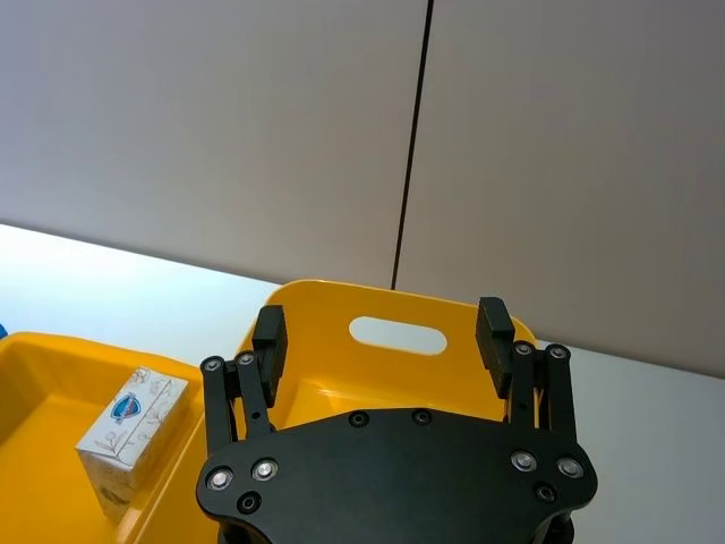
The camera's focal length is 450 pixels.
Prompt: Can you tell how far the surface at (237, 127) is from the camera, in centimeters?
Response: About 41.1 centimeters.

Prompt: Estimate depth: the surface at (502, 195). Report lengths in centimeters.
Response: About 37.9 centimeters.

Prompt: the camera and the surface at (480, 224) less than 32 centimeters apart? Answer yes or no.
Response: No.

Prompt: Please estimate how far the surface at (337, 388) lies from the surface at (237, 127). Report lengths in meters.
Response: About 0.256 meters.

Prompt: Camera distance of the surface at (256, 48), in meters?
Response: About 0.362 meters.

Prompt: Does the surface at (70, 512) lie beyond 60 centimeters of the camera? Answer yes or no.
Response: No.

